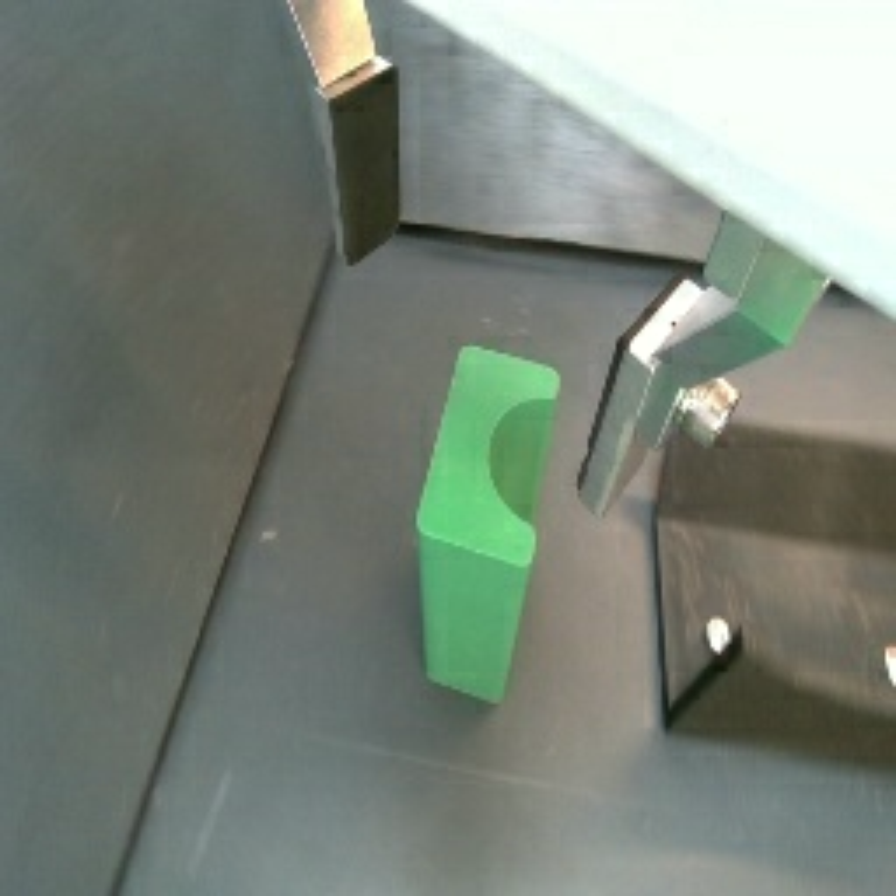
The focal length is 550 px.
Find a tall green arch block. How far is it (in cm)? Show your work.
Position in the image: (484, 484)
Opposite edges: (417, 515), (532, 531)
Size in pixels = √((532 − 417)² + (531 − 515)²) = 116 px
Physical size ≈ 3.4 cm
Depth = focal length × physical size ÷ size in pixels = 550 × 3.4 ÷ 116 = 16.1 cm
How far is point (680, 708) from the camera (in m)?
0.22
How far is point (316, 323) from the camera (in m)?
0.34
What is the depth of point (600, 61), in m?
0.07
